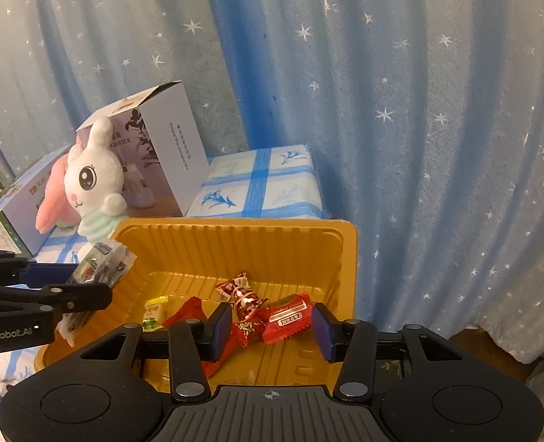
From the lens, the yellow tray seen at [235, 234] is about 26.7 cm away.
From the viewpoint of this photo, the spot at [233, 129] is 53.6 cm away.
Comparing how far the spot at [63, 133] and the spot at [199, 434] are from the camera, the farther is the spot at [63, 133].
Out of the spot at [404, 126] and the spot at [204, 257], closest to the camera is the spot at [204, 257].
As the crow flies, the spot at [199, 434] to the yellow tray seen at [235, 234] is 23.0 cm.
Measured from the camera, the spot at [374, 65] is 38.3 cm away.
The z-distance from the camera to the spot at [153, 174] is 36.7 cm.
